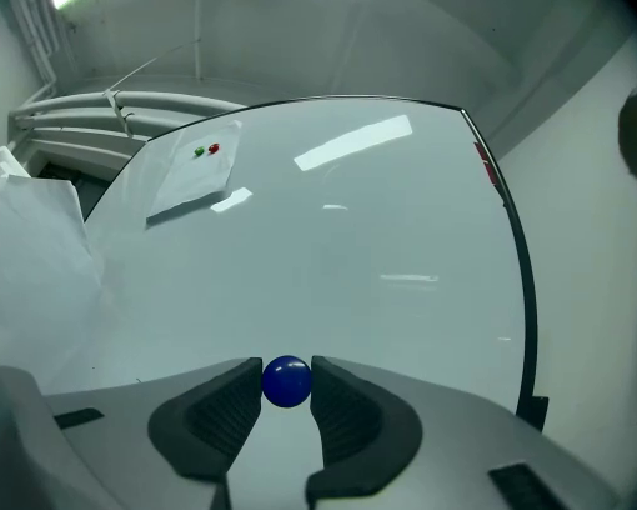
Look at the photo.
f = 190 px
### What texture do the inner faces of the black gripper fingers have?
Ridged

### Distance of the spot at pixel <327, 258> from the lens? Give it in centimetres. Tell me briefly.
The depth is 21.2 cm.

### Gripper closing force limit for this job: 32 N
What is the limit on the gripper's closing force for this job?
32 N

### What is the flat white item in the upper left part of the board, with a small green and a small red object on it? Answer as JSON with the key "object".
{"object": "sheet of paper"}

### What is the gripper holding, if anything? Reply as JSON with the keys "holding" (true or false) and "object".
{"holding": true, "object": "round blue object"}

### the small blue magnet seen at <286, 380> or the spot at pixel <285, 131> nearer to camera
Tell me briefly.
The small blue magnet seen at <286, 380>, it seems.

